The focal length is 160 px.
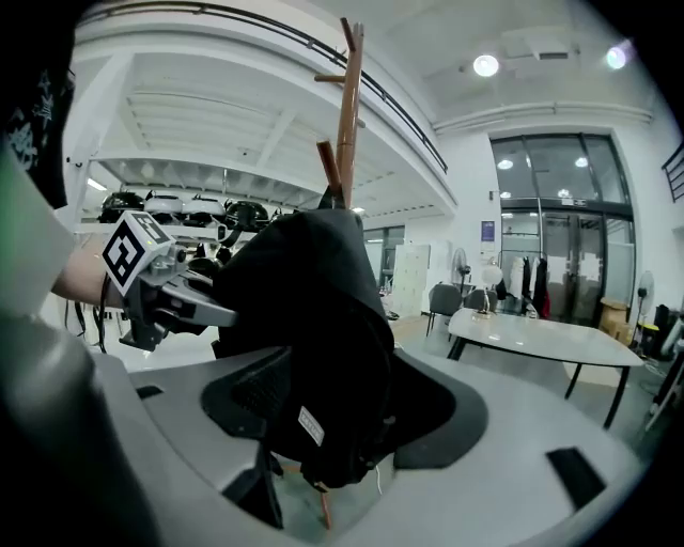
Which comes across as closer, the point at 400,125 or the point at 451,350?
the point at 451,350

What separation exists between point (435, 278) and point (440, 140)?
3.780 meters

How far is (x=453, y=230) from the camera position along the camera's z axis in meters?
3.377

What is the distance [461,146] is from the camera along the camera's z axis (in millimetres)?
2949

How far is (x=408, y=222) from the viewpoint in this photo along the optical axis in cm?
427.3

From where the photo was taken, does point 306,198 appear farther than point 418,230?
No

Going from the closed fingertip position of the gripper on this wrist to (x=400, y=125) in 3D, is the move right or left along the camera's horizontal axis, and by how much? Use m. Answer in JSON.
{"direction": "right", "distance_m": 0.698}

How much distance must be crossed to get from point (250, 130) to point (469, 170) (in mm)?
4490

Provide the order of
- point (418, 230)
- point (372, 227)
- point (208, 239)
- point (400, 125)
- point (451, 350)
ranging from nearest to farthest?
point (208, 239) < point (451, 350) < point (400, 125) < point (418, 230) < point (372, 227)

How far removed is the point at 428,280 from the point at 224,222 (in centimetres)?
400.4

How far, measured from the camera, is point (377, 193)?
134.14 inches

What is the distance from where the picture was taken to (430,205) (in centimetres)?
370.7

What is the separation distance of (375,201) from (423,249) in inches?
65.61

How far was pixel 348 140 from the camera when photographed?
23.3cm

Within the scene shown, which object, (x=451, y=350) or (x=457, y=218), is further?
(x=457, y=218)

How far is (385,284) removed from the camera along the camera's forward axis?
4.909 meters

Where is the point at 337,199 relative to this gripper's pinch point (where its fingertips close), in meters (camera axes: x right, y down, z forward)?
(-0.001, -0.164, 0.132)

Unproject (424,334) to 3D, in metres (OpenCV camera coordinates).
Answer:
(1.317, 1.027, 2.333)

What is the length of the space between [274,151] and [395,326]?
11.624 ft

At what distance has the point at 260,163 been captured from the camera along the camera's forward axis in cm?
194.8

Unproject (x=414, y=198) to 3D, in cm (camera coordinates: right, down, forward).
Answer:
(166.5, -169.5, 340.6)

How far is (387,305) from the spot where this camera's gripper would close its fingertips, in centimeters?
435.8

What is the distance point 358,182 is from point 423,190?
124.7 cm

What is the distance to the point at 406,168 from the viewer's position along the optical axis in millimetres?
2011

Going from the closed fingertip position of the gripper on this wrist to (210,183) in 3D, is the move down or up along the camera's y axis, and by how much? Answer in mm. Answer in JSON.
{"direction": "up", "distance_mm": 745}

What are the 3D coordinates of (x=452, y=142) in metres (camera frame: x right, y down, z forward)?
(2.885, -3.370, 3.085)

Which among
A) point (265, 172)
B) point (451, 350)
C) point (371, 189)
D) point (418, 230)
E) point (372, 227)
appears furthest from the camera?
point (372, 227)
